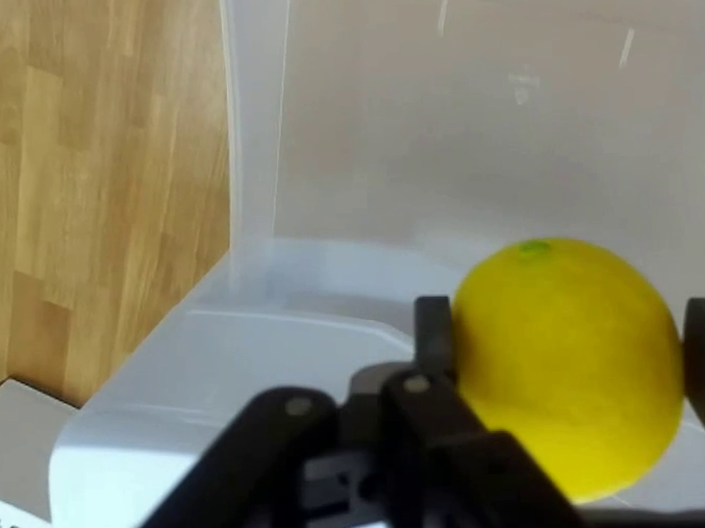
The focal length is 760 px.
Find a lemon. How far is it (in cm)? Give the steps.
Pixel: (567, 343)
Edges: (472, 271), (670, 441)
Span in pixels = √((670 - 472)² + (441 - 271)²) = 261 px
Actual span ≈ 5.5 cm
Distance = focal length · actual span / span in pixels = 760 · 5.5 / 261 = 16.0 cm
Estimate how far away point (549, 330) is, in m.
0.155
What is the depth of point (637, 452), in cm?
15.4
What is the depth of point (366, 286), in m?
0.405
